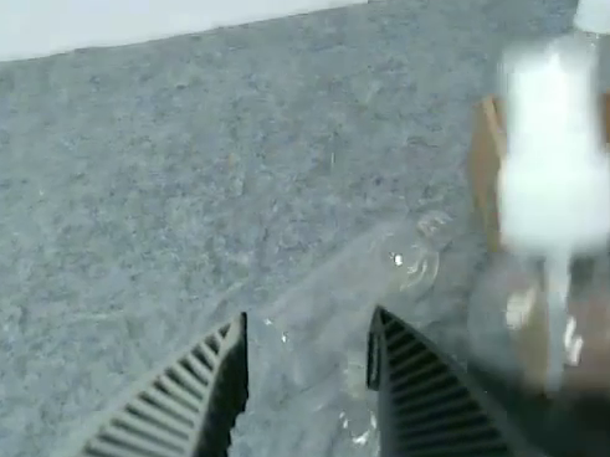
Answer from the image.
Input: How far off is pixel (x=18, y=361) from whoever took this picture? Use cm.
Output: The camera is 26.4 cm from pixel (x=18, y=361).
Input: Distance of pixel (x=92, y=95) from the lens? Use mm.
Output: The depth is 360 mm.
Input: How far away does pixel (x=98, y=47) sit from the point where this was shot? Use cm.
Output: It's about 41.8 cm away.
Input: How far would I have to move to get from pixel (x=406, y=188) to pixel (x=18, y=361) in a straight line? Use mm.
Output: Straight line: 209 mm.
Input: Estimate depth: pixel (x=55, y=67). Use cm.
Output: 38.1 cm or so.
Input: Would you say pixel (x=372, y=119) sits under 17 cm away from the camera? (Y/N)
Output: N
